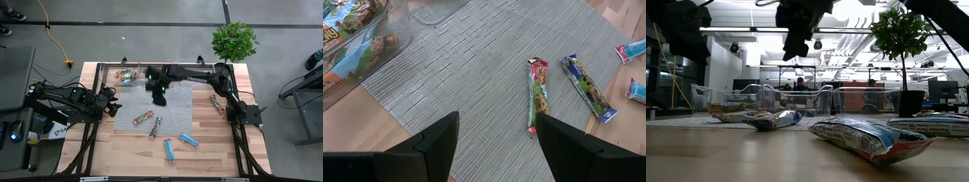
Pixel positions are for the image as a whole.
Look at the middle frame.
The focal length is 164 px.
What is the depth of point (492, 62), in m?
0.310
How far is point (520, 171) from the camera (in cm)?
25.6
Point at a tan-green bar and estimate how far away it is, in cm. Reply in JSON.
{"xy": [538, 96], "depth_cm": 28.5}
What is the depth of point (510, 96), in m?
0.294
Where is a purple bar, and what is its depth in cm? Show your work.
Pixel: (588, 88)
Edge pixels: (565, 57), (610, 118)
Size in pixels = sqrt((610 - 565)**2 + (118 - 57)**2) = 76 px
True size ~ 14.2 cm
Depth = focal length * true size / size in pixels = 164 * 14.2 / 76 = 30.6 cm
